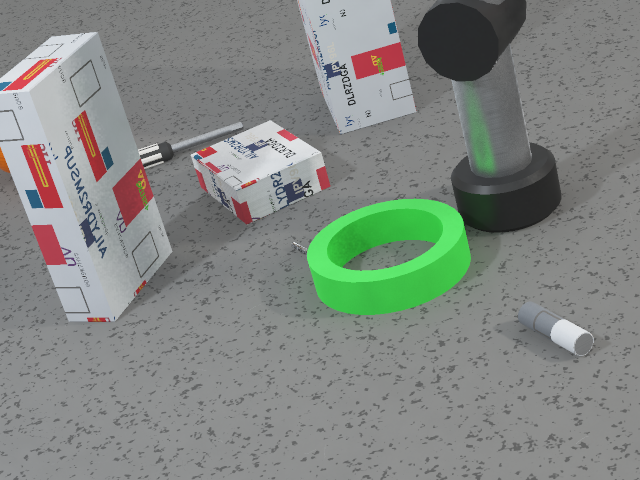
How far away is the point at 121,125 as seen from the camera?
3.096ft

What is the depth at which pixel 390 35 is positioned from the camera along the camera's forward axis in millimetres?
1076

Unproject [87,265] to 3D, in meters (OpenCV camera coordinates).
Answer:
(-0.152, 0.017, 0.912)

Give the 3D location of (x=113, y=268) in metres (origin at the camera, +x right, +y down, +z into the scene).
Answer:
(-0.138, 0.019, 0.931)

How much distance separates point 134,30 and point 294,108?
357mm

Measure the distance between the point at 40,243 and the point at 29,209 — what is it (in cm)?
2.6

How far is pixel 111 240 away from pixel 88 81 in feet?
0.348

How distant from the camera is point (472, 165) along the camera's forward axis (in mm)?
911

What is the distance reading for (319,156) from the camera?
1.016 m

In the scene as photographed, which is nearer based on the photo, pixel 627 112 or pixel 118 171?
pixel 118 171

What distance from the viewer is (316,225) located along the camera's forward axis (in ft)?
3.221

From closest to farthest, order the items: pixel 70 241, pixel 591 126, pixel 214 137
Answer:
1. pixel 70 241
2. pixel 591 126
3. pixel 214 137

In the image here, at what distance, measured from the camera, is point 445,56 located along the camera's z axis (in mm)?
859

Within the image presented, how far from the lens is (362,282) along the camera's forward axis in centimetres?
84.9

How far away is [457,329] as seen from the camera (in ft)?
2.699

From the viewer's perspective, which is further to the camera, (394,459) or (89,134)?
(89,134)

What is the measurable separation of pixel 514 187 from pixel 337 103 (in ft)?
0.800

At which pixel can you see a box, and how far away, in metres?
(81, 177), 0.900 metres
